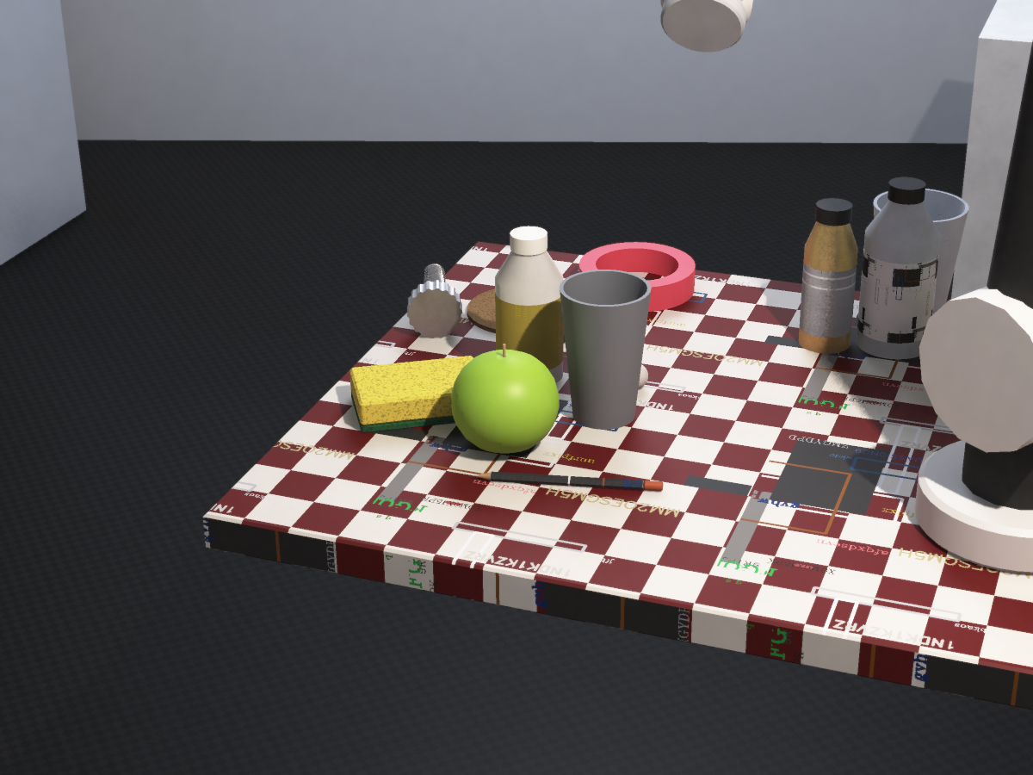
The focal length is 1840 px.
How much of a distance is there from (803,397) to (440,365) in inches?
11.68

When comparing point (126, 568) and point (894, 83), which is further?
point (894, 83)

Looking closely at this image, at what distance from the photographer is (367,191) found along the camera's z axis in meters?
3.84

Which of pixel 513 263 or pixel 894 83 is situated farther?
pixel 894 83

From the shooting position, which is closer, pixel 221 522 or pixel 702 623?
pixel 702 623

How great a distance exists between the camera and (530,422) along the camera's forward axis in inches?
54.32

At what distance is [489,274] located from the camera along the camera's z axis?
1728mm

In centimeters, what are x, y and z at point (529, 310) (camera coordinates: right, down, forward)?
(1.1, -6.2, 148.2)

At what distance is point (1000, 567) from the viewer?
4.122ft

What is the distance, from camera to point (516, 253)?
1478 millimetres

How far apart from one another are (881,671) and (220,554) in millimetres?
1528

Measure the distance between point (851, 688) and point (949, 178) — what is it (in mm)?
1854

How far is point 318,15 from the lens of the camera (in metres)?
4.00

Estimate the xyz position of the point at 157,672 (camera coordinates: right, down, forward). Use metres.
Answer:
(-0.455, 0.361, 2.327)

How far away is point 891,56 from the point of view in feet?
13.08

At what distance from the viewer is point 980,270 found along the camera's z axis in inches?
116.09

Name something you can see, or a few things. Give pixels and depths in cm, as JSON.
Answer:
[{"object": "cup", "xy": [604, 344], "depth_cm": 140.8}, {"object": "sponge", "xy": [405, 393], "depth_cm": 145.1}]

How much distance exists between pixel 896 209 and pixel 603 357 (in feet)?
0.96
